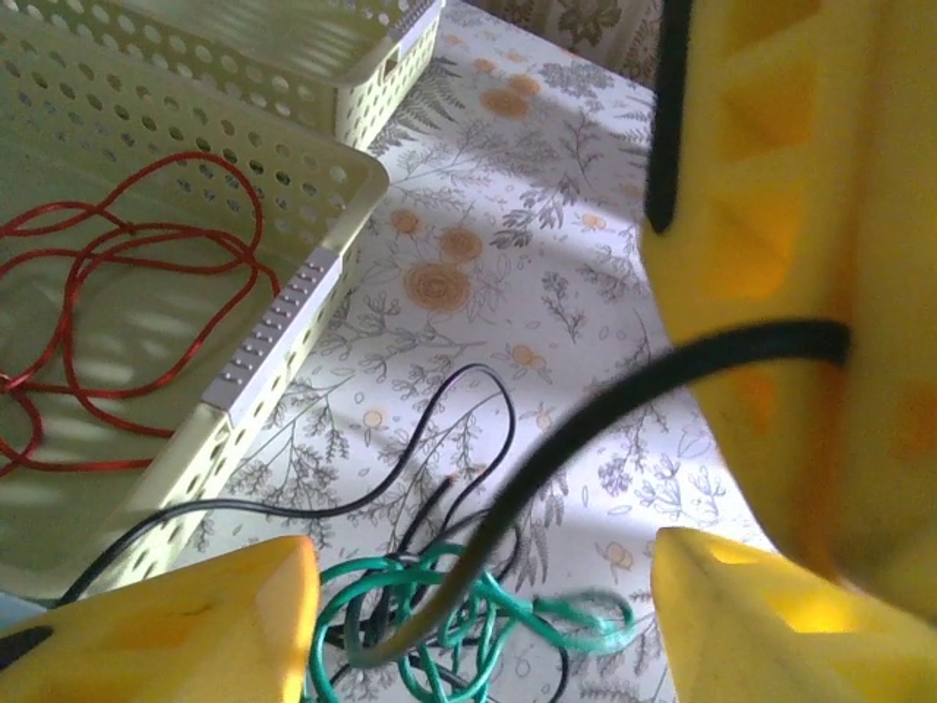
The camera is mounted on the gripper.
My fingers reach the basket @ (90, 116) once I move 206 millimetres left, 54 millimetres up and 253 millimetres forward.
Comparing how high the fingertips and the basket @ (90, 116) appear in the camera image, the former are lower.
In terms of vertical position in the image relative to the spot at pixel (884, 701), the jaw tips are further up.
